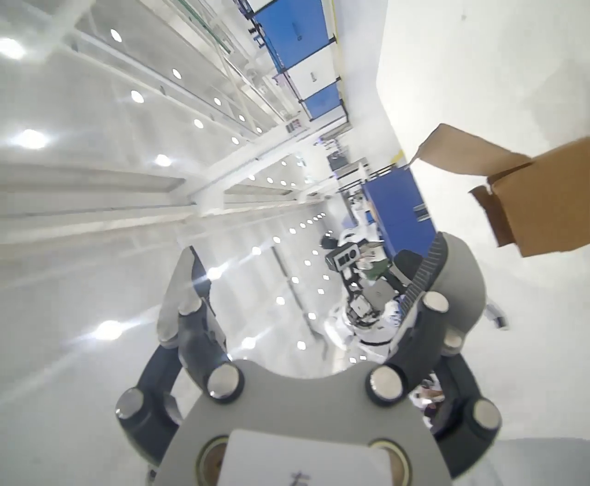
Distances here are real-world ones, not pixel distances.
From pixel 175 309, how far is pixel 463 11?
1.460 feet

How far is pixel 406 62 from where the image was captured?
0.48m

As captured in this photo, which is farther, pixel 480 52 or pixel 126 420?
pixel 480 52

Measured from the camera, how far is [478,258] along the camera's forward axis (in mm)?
548

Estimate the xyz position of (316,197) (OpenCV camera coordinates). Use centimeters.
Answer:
(48.1, -111.6, 679.5)

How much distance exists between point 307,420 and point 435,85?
0.55 meters

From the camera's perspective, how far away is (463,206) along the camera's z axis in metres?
0.52

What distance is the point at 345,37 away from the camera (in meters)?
3.25

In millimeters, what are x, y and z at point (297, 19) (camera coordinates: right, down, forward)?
(-91, -3387, 3291)

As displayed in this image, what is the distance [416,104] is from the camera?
0.53 m

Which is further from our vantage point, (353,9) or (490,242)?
(353,9)

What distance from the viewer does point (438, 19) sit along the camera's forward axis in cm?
31.4

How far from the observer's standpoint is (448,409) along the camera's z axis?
6.7cm

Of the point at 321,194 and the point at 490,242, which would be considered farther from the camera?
the point at 321,194

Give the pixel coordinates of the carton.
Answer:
(543, 203)

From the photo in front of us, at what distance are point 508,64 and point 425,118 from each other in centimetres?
29.5

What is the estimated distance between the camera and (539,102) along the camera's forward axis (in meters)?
0.22

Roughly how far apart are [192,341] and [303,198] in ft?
22.28
